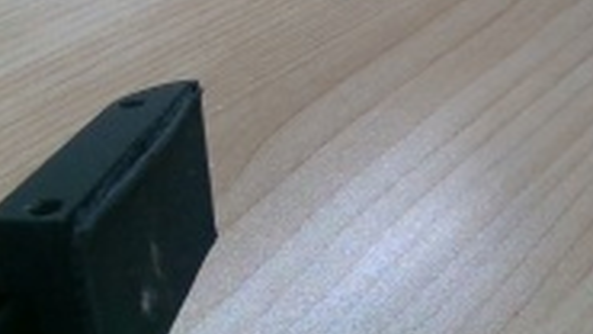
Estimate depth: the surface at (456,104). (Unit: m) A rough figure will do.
0.18

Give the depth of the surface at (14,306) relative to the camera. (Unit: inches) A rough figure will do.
3

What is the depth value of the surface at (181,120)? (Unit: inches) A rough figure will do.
4

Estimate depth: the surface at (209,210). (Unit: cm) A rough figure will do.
11

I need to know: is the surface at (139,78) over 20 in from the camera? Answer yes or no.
no

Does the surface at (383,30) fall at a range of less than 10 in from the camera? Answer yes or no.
yes

